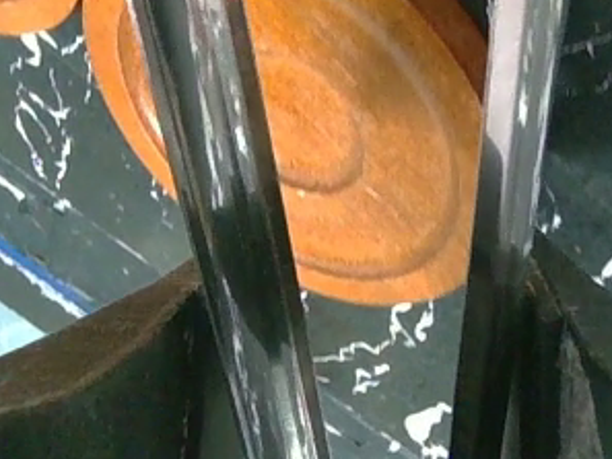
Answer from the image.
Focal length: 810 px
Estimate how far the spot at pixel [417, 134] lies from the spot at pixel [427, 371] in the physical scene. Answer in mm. 100mm
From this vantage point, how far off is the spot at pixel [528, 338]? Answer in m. I'd say 0.103m.
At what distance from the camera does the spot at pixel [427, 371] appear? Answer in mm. 243mm.
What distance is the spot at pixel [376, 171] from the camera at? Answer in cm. Roughly 18.1cm from the viewpoint.
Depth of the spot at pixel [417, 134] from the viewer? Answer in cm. Roughly 16.5cm.
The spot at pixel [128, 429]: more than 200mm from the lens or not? No
